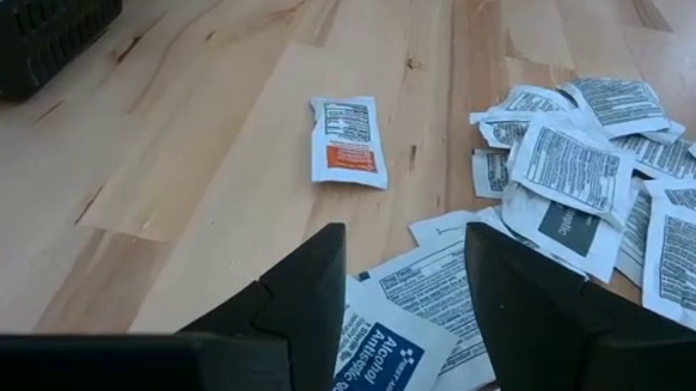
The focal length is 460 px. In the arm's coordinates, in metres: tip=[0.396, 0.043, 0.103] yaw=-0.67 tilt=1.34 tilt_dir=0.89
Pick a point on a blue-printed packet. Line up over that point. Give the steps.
Blue-printed packet: at (385, 359)
Spot straight below the gripper: (392, 367)
Error right in the picture ≈ -0.002 m
Error up in the picture ≈ 0.003 m
Picture right, in the arm's axes = (cos(yaw), sin(yaw)) = (cos(-0.67), sin(-0.67)) = (0.784, -0.621)
Picture up, in the arm's axes = (-sin(yaw), cos(yaw)) = (0.621, 0.784)
Move = error right * picture right + error up * picture up = -0.002 * (0.784, -0.621) + 0.003 * (0.621, 0.784) = (0.000, 0.004) m
Goal = tip + move = (0.396, 0.043) + (0.000, 0.004) = (0.396, 0.047) m
Length of the move = sqrt(0.000^2 + 0.004^2) = 0.004 m
Lined up before moving (within 0.02 m)? 0.004 < 0.02, so yes
